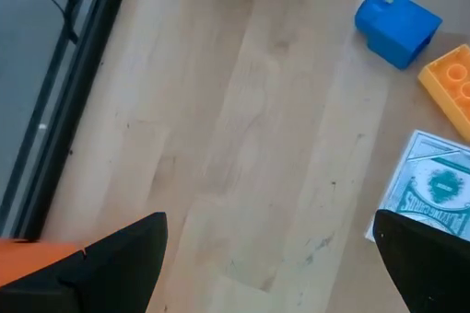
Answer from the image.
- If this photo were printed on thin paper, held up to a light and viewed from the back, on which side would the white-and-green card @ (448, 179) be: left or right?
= left
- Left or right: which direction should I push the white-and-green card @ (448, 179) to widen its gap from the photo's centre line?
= right
